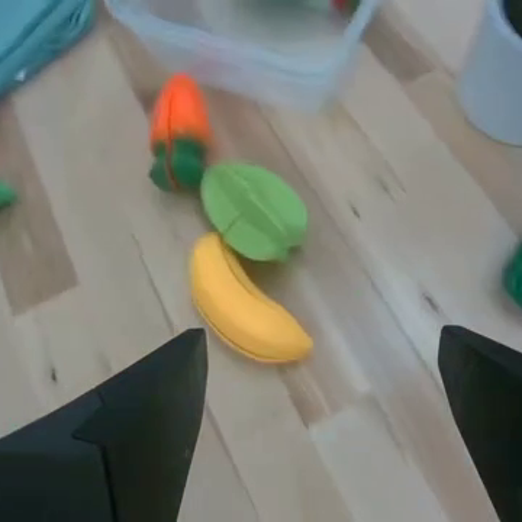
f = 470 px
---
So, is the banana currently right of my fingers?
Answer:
no
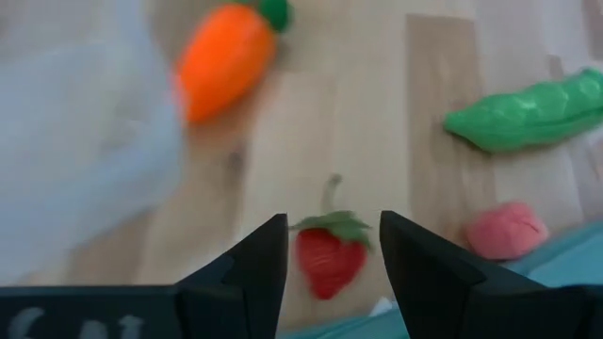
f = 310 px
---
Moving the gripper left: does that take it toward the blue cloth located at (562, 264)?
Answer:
no
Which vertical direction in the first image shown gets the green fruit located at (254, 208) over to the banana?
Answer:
down
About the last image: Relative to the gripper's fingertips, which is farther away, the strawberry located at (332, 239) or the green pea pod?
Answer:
the green pea pod
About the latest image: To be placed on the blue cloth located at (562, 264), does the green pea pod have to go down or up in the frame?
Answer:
down
